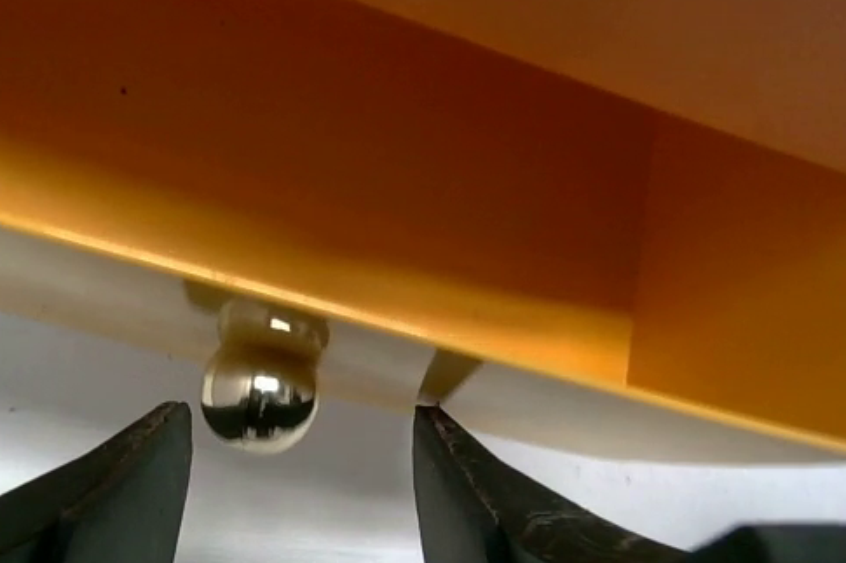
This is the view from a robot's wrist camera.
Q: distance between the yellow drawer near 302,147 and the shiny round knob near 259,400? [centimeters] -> about 9 centimeters
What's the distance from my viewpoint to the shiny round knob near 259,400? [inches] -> about 5 inches
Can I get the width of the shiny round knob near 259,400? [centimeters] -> about 2 centimeters
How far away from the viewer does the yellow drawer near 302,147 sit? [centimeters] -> about 19 centimeters
